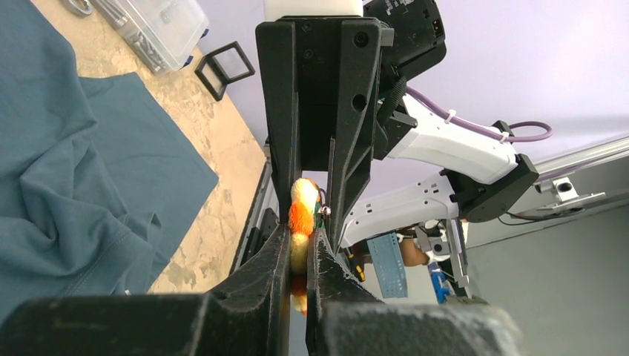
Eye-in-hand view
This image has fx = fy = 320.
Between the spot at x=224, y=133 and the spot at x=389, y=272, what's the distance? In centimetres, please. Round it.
approx. 79 cm
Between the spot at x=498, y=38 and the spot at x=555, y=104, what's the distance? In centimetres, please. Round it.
approx. 22 cm
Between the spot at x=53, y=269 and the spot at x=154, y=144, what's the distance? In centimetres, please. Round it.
approx. 21 cm
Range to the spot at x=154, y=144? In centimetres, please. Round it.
approx. 42 cm
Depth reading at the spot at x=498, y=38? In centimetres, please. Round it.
approx. 62 cm
